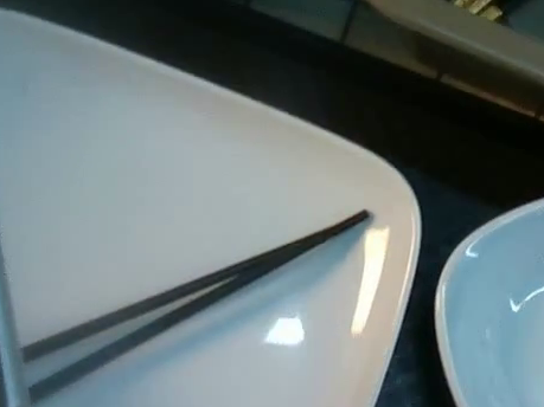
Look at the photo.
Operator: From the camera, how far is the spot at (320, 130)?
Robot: 0.452 m.
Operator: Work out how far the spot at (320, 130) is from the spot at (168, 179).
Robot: 0.067 m.
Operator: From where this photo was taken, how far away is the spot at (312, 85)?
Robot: 0.474 m.
